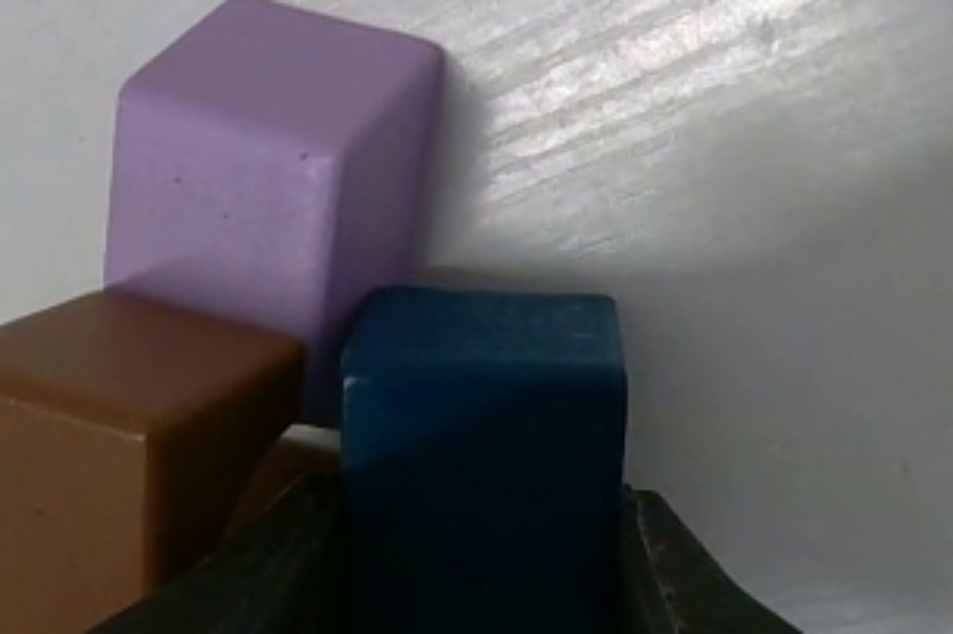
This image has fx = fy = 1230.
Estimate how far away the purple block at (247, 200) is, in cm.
14.5
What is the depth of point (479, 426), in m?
0.129
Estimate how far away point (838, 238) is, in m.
0.142
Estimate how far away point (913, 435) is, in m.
0.146
